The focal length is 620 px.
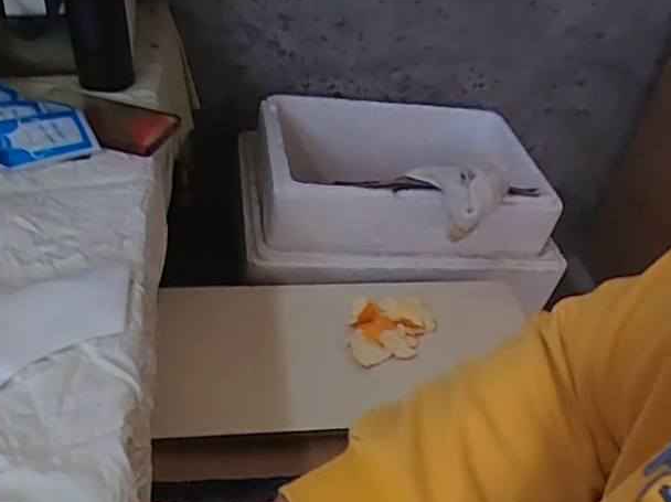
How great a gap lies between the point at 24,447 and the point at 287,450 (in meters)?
0.323

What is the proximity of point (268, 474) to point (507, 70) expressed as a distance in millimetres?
766

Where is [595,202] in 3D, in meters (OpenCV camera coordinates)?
(0.521, -0.097, 1.252)

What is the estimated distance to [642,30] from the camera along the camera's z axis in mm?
1059

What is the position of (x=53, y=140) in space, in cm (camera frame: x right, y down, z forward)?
(-27.4, -10.7, 60.6)

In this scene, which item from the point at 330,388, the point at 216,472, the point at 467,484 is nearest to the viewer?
the point at 467,484

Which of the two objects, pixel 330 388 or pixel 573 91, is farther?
pixel 573 91

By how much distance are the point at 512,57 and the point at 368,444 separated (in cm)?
86.9

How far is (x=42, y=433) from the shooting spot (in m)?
0.400

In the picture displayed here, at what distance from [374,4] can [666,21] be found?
519 millimetres

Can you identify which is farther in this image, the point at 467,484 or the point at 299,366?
the point at 299,366

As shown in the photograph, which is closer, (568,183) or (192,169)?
(192,169)

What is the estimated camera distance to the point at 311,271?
33.56 inches

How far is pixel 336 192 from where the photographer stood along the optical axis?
818 mm

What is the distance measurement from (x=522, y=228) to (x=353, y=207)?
265mm

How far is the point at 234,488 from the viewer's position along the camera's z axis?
2.137ft

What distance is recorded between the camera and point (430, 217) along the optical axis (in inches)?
34.64

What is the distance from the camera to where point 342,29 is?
0.962m

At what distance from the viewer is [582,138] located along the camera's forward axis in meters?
1.189

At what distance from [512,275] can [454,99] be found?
363 mm

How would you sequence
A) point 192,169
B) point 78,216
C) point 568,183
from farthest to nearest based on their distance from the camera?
point 568,183 > point 192,169 > point 78,216

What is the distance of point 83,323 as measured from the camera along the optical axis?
0.458m

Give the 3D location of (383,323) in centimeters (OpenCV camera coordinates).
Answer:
(6.0, 9.1, 78.0)
